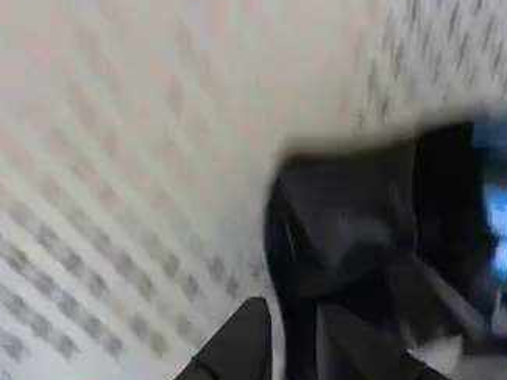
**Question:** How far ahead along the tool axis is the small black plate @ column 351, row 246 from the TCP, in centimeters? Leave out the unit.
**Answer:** 4.5

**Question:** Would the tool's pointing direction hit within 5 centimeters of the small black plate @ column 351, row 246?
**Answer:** yes

